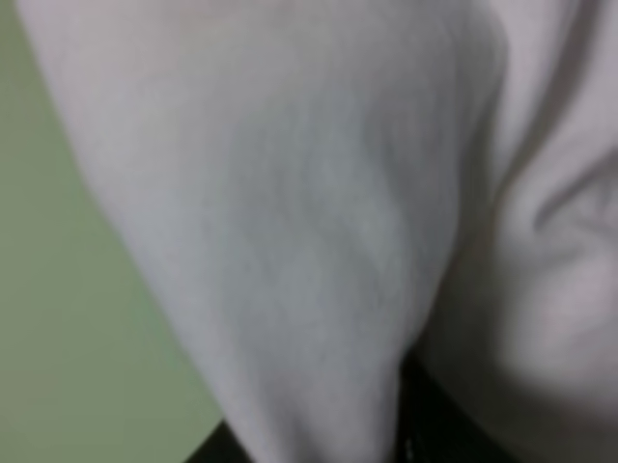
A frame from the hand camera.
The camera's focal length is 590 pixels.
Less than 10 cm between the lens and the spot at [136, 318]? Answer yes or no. no
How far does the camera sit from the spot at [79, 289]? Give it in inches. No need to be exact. 9 in
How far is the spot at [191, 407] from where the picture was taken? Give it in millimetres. 214 mm
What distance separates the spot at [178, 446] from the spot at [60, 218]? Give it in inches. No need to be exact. 4 in
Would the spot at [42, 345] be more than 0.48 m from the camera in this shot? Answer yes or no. no
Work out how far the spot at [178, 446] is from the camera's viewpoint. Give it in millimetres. 216 mm
